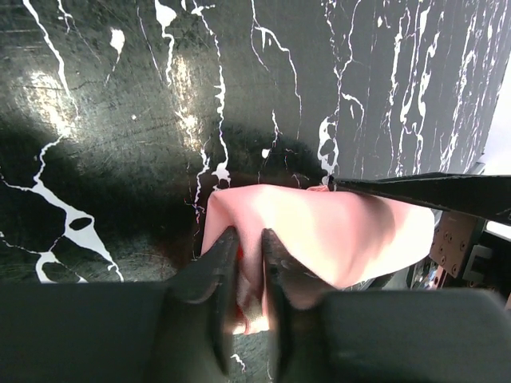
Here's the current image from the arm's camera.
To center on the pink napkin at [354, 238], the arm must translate right.
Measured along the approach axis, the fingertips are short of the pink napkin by 0.7 inches.
